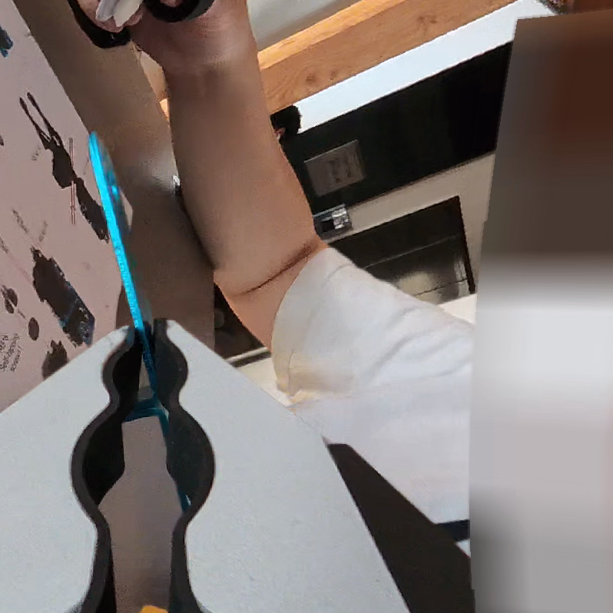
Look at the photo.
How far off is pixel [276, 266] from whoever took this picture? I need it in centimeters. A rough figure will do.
Its depth is about 50 centimeters.
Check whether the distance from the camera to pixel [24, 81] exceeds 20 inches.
No.
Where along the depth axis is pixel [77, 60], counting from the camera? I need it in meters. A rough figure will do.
I'd say 0.36 meters.
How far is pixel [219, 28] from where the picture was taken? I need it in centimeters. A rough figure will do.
35 centimeters, roughly.
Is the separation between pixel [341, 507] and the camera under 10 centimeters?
Yes.
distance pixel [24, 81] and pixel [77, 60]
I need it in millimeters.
Approximately 93 millimeters.
